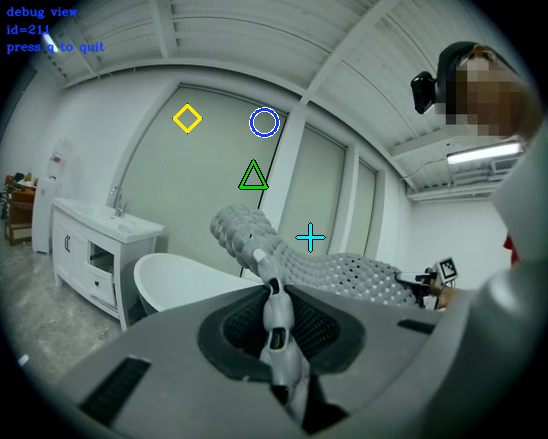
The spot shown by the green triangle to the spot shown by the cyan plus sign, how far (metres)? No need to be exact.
about 1.0 metres
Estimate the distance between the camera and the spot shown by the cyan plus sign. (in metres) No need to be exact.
about 1.5 metres
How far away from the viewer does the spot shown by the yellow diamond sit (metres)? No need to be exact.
about 1.1 metres
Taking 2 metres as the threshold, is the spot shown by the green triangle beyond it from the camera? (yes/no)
no
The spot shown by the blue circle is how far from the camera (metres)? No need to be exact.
about 1.3 metres
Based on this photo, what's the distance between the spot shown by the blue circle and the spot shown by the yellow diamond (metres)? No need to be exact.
about 0.9 metres
